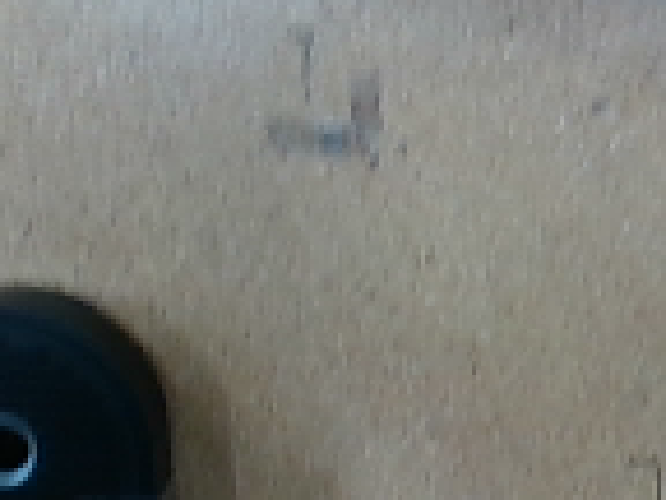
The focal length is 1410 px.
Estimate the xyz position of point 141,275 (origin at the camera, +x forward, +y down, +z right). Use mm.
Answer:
(575, 10, -76)

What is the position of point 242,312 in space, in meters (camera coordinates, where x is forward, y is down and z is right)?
(0.573, 0.025, -0.036)

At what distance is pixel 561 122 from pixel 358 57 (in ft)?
0.267

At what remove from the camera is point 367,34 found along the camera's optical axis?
1.759ft

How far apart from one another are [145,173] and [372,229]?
0.299 feet

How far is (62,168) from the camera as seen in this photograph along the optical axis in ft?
1.860

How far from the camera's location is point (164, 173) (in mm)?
562

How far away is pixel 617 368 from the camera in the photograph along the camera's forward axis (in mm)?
559

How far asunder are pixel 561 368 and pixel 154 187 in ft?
0.580

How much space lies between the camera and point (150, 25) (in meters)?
0.546

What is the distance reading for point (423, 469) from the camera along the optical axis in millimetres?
582

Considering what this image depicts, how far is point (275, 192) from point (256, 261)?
1.17 inches

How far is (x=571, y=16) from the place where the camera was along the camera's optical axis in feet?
1.718

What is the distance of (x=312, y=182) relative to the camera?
0.555 metres

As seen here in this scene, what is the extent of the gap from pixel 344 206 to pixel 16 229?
0.431 ft

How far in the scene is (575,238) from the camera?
54.7 centimetres

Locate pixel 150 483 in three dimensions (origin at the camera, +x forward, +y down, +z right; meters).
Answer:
(0.566, 0.092, -0.072)

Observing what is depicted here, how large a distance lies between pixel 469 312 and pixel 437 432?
0.177ft
